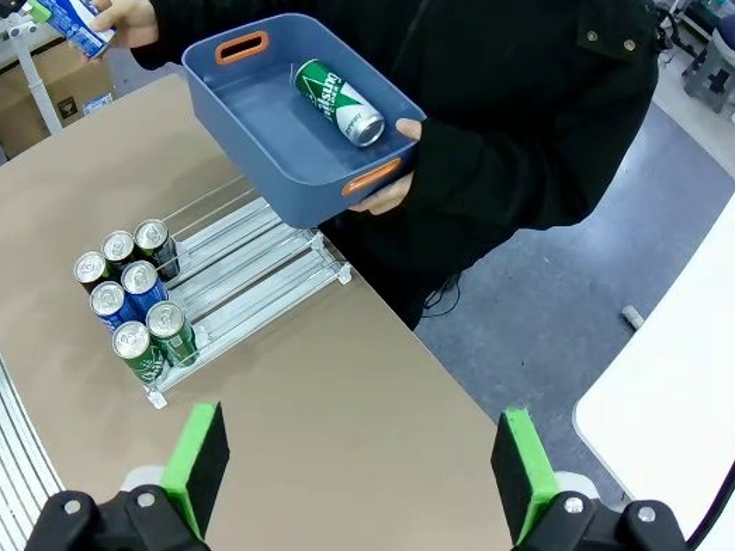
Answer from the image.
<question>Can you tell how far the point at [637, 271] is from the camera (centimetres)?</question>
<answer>207.7 cm</answer>
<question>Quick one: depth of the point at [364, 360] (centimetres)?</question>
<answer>78.3 cm</answer>
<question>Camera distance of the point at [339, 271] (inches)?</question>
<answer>33.3 in</answer>
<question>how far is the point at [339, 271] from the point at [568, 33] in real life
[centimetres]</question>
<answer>51.7 cm</answer>
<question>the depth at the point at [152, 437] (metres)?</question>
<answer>0.679 m</answer>
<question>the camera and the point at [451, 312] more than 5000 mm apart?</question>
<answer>No</answer>
